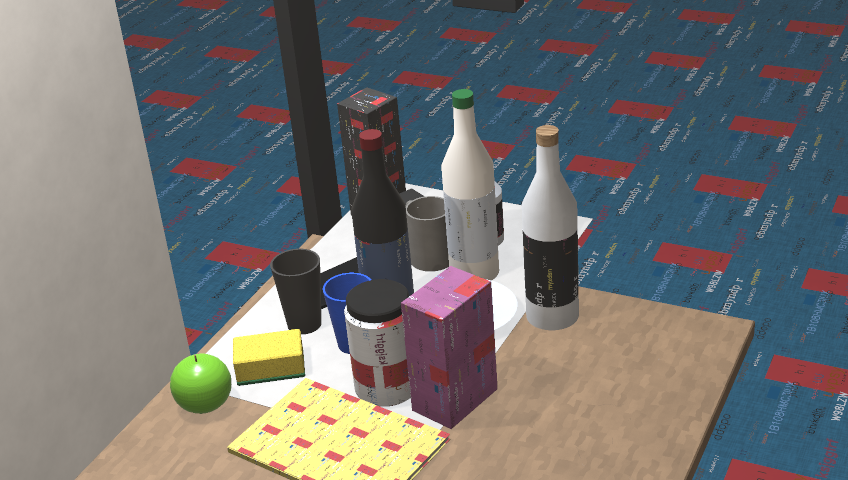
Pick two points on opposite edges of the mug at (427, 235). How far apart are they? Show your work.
True size ≈ 11.5 cm
Edge pixels: (424, 197), (430, 271)
Apparent size = √((430 − 424)² + (271 − 197)²) = 74 px
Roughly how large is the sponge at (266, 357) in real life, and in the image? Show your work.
True size ≈ 9.7 cm
Edge pixels: (233, 362), (303, 352)
Apparent size = √((303 − 233)² + (362 − 352)²) = 71 px
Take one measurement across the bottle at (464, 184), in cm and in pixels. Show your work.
True size ≈ 7.4 cm
Edge pixels: (443, 186), (494, 183)
Apparent size = √((494 − 443)² + (186 − 183)²) = 51 px
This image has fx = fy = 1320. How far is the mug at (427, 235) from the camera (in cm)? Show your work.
Distance = focal length × true size ÷ apparent size = 1320 × 11.5 ÷ 74 = 205.1 cm
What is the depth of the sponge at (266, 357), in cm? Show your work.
Distance = focal length × true size ÷ apparent size = 1320 × 9.7 ÷ 71 = 180.3 cm
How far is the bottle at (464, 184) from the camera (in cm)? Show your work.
Distance = focal length × true size ÷ apparent size = 1320 × 7.4 ÷ 51 = 191.5 cm
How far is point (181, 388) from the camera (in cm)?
174.0
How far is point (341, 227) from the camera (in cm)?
216.0
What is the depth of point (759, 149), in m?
3.84
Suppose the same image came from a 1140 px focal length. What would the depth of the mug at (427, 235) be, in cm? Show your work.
Distance = focal length × true size ÷ apparent size = 1140 × 11.5 ÷ 74 = 177.2 cm
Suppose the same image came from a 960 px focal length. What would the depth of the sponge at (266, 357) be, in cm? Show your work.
Distance = focal length × true size ÷ apparent size = 960 × 9.7 ÷ 71 = 131.2 cm
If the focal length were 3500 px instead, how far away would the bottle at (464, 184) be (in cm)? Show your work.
Distance = focal length × true size ÷ apparent size = 3500 × 7.4 ÷ 51 = 507.8 cm
